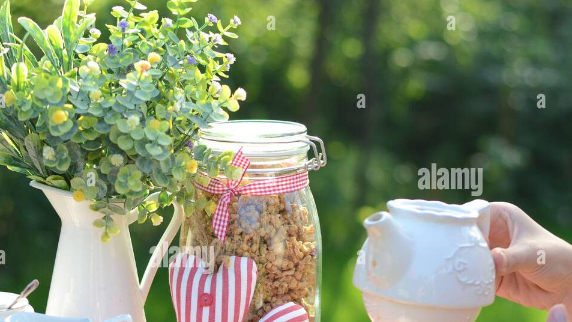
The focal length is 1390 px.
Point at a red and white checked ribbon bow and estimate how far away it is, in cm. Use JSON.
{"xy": [246, 188], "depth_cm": 126.2}
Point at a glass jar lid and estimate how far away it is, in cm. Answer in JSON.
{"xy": [267, 145], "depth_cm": 127.5}
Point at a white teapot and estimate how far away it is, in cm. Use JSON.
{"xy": [426, 268], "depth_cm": 112.5}
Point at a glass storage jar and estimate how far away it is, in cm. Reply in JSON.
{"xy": [265, 217], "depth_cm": 126.8}
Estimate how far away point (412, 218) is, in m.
1.14
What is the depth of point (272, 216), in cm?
127.0
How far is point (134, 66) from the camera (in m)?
1.23
